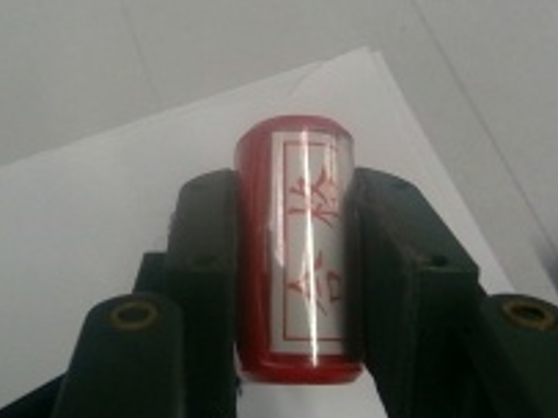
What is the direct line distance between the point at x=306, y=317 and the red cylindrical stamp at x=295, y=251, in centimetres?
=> The distance is about 1.0 centimetres.
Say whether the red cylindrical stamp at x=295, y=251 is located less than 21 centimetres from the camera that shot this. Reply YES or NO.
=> YES
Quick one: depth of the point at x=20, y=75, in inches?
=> The depth is 7.2 inches.
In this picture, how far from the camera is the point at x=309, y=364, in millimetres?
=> 88 millimetres from the camera.
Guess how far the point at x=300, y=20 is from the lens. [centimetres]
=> The depth is 19.5 centimetres.
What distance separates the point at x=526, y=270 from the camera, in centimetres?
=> It's about 17.1 centimetres away.
